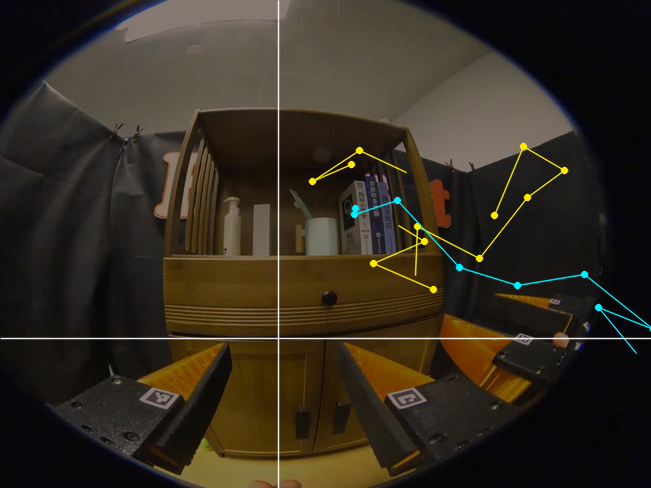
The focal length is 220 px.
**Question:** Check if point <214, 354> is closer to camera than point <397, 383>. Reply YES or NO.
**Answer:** NO.

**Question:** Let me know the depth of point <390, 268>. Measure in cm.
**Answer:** About 37.3 centimetres.

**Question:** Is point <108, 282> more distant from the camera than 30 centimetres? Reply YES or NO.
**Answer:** YES.

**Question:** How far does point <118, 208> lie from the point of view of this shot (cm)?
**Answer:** About 52.0 centimetres.

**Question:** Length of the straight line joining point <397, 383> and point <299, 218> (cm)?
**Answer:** About 67.5 centimetres.

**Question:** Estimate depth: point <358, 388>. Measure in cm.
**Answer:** About 9.3 centimetres.

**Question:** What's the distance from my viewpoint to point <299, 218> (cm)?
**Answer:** About 72.4 centimetres.

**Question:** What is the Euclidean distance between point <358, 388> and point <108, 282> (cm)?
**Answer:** About 86.0 centimetres.

